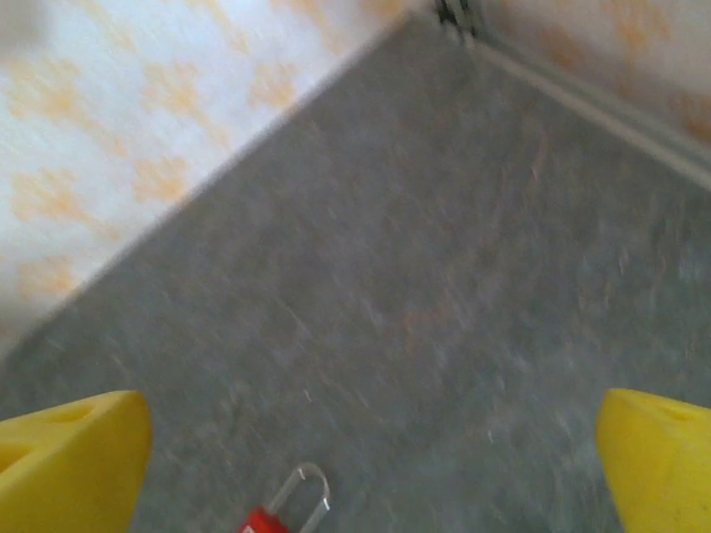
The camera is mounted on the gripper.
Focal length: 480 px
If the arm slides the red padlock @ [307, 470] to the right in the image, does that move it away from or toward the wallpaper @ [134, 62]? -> Away from
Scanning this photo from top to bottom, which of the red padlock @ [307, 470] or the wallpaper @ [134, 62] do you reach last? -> The red padlock
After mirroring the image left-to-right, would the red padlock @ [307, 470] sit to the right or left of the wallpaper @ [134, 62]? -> Left
